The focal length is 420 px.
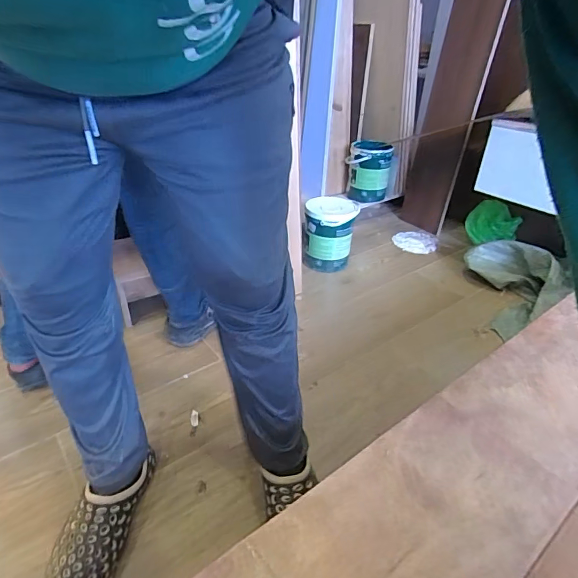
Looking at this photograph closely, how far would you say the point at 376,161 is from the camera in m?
1.75

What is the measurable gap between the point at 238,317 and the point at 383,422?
0.48 metres

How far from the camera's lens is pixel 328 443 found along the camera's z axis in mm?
898

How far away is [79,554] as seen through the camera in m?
0.63

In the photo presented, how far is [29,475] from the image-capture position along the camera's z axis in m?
0.78

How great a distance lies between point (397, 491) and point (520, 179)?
3.418 feet

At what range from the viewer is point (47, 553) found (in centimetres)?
68.8

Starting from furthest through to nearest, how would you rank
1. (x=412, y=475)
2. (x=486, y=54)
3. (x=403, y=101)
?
(x=403, y=101) → (x=486, y=54) → (x=412, y=475)

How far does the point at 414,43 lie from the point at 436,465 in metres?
1.60

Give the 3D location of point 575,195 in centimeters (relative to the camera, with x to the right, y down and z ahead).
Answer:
(11.3, -3.7, 17.1)

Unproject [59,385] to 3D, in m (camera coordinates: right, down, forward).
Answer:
(-0.343, 0.144, 0.613)

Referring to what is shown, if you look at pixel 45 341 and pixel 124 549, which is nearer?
pixel 45 341

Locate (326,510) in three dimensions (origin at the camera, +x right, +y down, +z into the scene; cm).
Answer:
(4.4, 26.6, 51.6)

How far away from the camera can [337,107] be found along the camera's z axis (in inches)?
68.28

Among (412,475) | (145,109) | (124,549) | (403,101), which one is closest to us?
(145,109)

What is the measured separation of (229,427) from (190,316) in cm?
31.2

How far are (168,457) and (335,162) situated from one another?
139.4 centimetres

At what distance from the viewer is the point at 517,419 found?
64.6 cm

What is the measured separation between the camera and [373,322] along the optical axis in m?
1.31

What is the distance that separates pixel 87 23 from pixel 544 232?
166.1cm

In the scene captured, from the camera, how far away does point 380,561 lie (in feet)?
1.54

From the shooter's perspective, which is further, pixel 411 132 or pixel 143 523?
pixel 411 132

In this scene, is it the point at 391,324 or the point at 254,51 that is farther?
the point at 391,324
